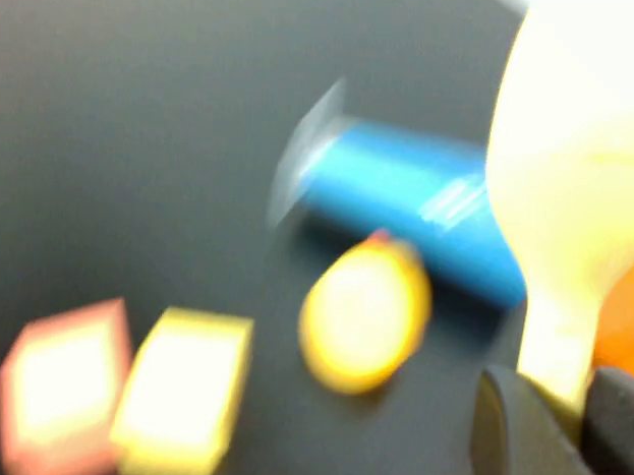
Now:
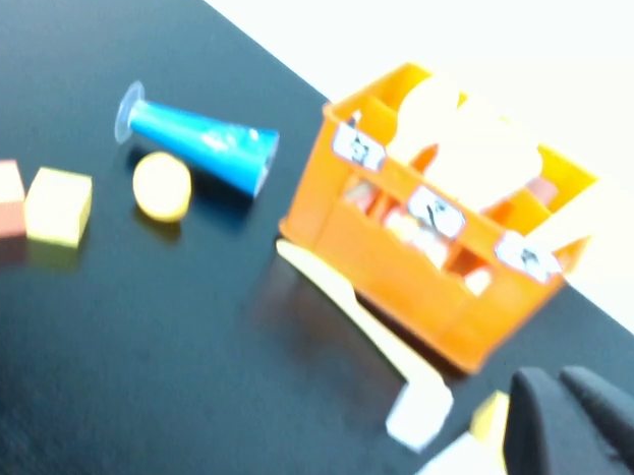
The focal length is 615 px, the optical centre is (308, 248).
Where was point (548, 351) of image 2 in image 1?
out of view
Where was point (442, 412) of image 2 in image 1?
out of view
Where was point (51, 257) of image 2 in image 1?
out of view
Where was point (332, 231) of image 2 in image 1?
out of view
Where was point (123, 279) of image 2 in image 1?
out of view
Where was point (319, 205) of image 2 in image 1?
out of view
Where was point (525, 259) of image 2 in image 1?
out of view
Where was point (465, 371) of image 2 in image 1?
out of view
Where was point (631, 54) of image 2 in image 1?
out of view
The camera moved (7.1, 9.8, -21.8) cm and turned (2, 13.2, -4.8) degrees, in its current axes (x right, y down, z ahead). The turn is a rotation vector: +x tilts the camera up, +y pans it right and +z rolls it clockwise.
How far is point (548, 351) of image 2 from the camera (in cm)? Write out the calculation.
Same point in image 1: out of view, so can't triangulate
Depth: about 54.2 cm
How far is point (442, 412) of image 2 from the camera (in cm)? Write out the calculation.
Same point in image 1: out of view, so can't triangulate
Depth: about 41.8 cm
